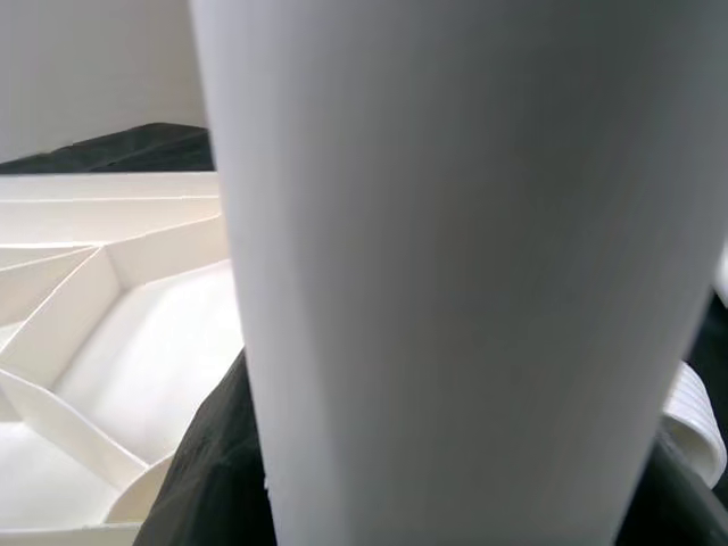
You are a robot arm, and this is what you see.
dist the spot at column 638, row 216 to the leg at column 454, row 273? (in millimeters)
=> 20mm.
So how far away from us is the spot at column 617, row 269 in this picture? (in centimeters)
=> 4.9cm.
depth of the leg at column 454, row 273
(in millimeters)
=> 47mm.
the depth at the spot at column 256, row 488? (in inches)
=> 2.5in.
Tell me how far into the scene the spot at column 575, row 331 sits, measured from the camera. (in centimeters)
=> 5.1cm.
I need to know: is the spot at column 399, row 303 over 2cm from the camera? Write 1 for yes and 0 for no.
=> 1
